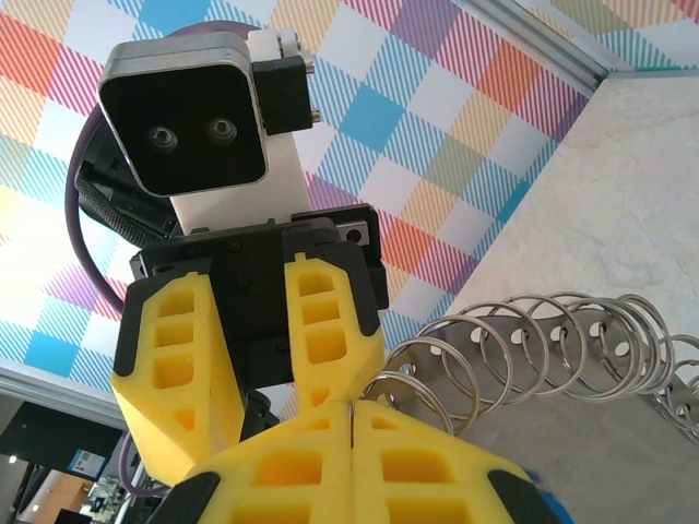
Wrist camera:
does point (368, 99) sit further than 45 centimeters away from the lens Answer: Yep
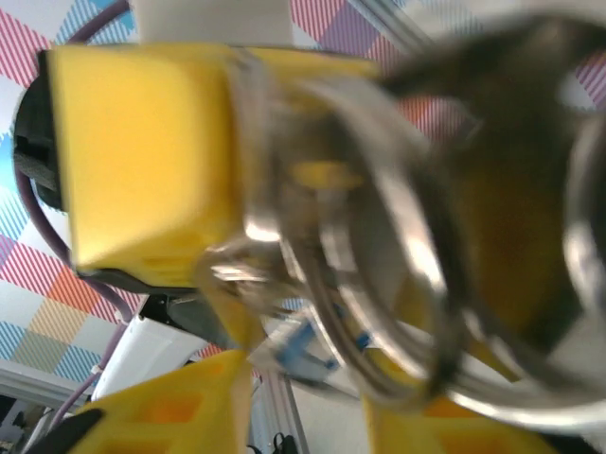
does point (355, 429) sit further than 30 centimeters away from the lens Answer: Yep
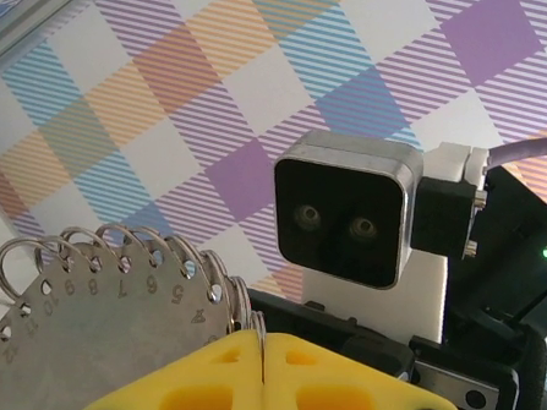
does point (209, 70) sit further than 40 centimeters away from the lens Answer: Yep
